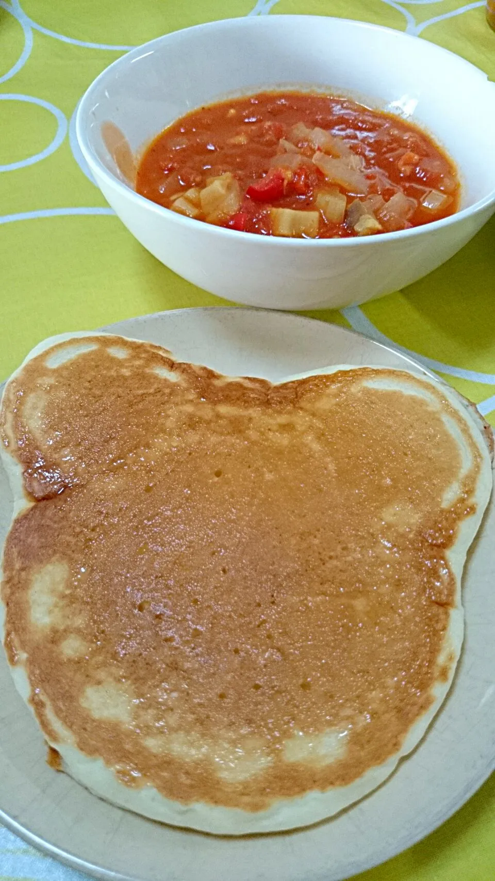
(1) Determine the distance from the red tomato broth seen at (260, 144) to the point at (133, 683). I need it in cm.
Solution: 21.4
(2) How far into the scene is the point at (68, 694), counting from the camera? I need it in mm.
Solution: 257
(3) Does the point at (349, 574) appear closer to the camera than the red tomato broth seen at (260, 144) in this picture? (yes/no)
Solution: yes
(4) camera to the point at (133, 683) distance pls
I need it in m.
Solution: 0.257
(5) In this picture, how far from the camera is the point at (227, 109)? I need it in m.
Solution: 0.372
